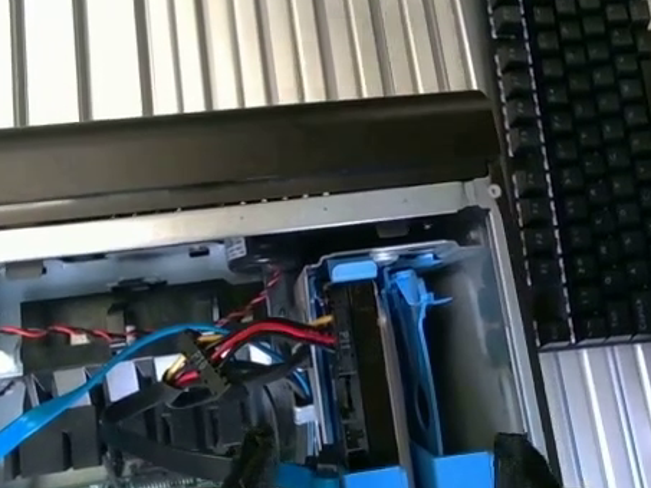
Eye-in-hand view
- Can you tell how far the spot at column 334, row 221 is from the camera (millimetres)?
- 193 mm
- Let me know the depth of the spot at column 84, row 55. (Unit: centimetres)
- 37.4 cm
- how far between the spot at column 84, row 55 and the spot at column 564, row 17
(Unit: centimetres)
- 32.5 cm
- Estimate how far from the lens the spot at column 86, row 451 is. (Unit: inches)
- 9.5 in
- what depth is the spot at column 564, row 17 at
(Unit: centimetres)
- 37.9 cm
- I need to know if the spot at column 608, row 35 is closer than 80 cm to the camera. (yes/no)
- yes
